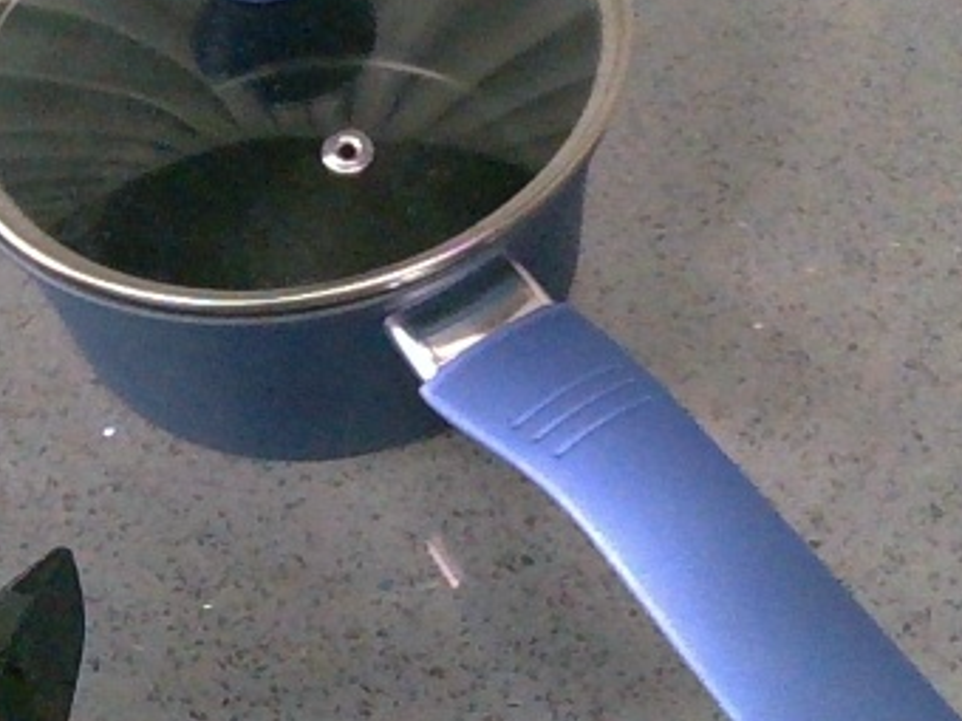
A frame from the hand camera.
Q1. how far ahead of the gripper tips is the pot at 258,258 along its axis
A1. 14.3 centimeters.

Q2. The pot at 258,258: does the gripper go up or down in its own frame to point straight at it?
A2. Down.

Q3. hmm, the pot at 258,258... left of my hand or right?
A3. Left.

